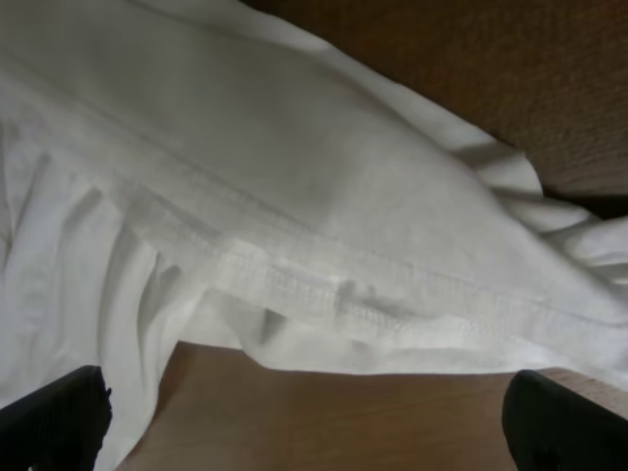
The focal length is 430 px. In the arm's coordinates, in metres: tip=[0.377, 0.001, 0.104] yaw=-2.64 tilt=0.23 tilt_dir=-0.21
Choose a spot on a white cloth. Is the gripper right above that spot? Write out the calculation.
White cloth: at (209, 191)
Going straight down, the gripper lands at: (344, 264)
Offset right in the picture ≈ -0.057 m
Offset up in the picture ≈ 0.028 m
Picture right, in the arm's axes = (cos(yaw), sin(yaw)) = (cos(-2.64), sin(-2.64)) = (-0.877, -0.481)
Picture up, in the arm's axes = (-sin(yaw), cos(yaw)) = (0.481, -0.877)
Move = offset right × picture right + offset up × picture up = -0.057 × (-0.877, -0.481) + 0.028 × (0.481, -0.877) = (0.063, 0.003) m
Goal = tip + move = (0.377, 0.001) + (0.063, 0.003) = (0.440, 0.004) m
Length of the move = √(0.063² + 0.003²) = 0.063 m
Lined up (within 0.02 m)? 0.063 ≥ 0.02, so no
